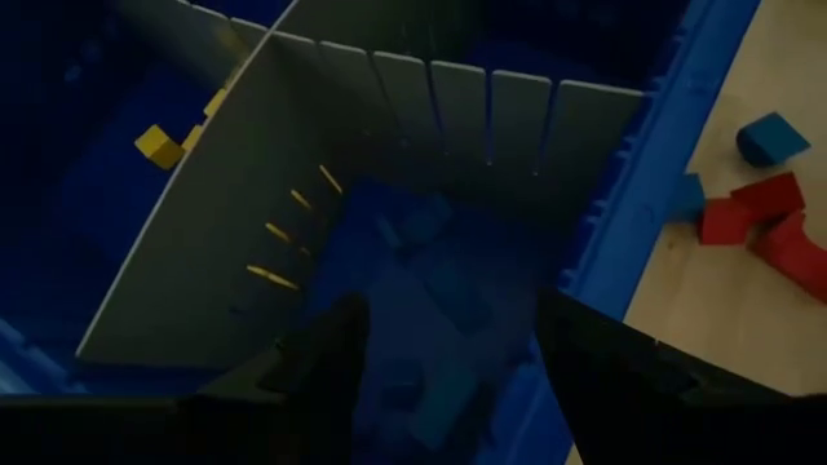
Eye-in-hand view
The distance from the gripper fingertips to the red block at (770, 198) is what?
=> 33 cm
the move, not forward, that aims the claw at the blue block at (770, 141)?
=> right 27 cm / up 1 cm
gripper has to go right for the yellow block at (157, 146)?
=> no
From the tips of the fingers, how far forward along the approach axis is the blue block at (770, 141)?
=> 24 cm
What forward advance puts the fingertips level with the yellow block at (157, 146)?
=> 34 cm
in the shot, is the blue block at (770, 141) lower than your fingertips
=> no
